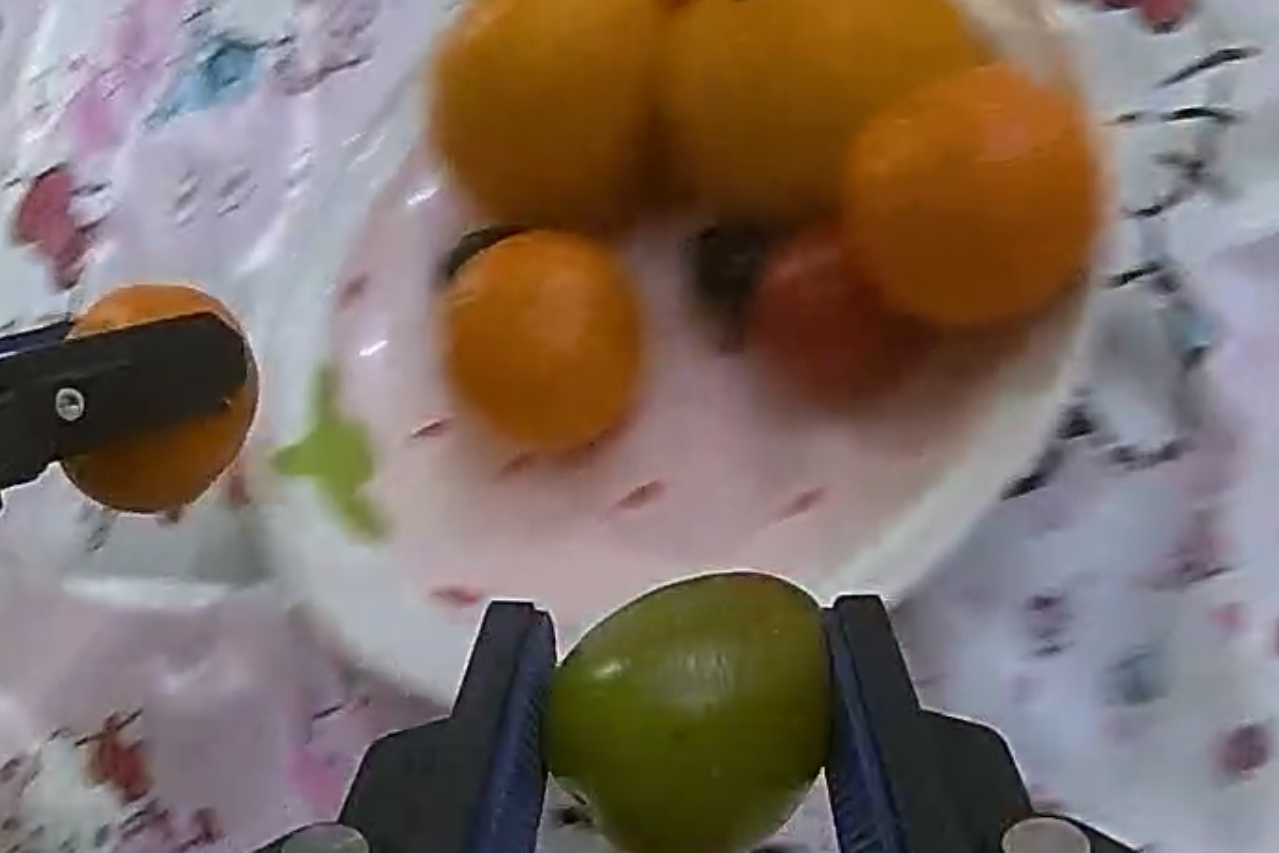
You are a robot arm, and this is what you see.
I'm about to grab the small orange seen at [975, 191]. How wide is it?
roughly 4.2 centimeters
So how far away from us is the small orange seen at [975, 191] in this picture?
roughly 16.9 centimeters
